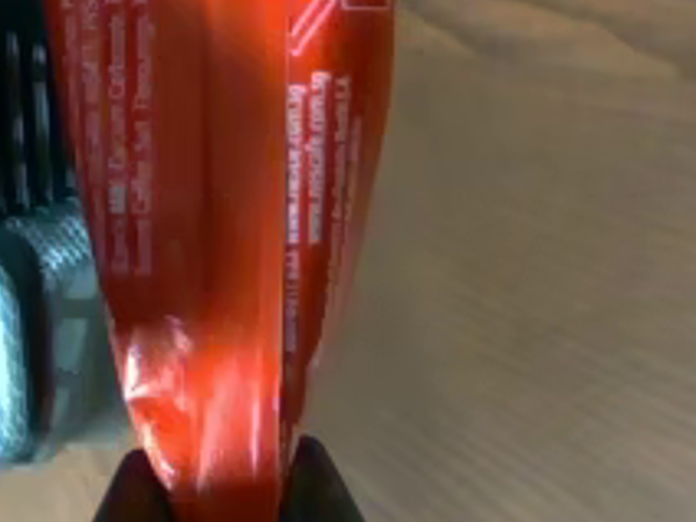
Prompt: How far is the point at column 366, row 247 from me, looking through this camera?
Response: ~413 millimeters.

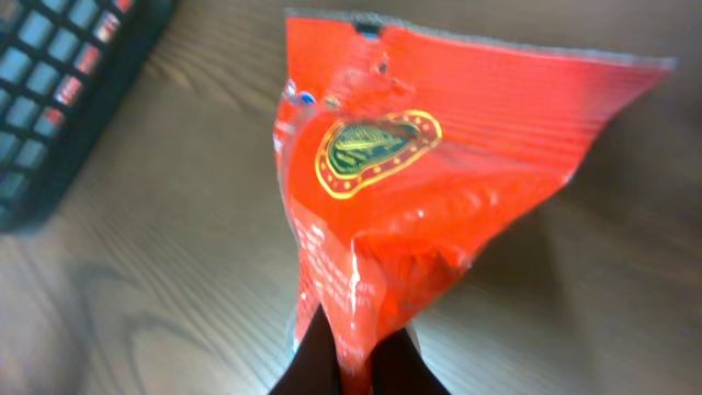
Prompt: How far is the point at column 181, row 346 from me, looking through this camera?
Response: ~284 millimeters.

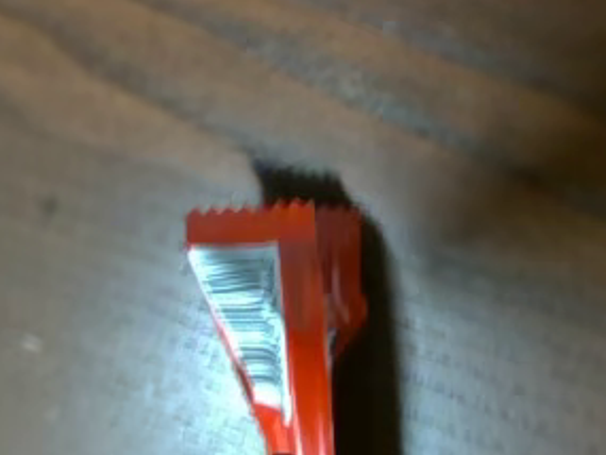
Prompt: How far is the point at column 268, row 173 from me, looking through this camera?
Response: ~137 millimeters.

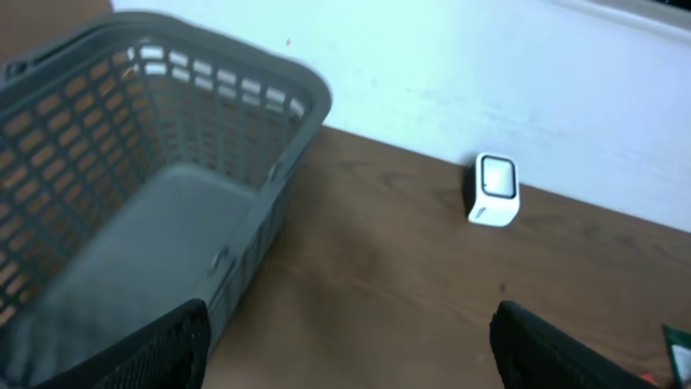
Prompt: How far is the point at column 357, row 115 from me, looking through this camera?
Response: ~744 millimeters.

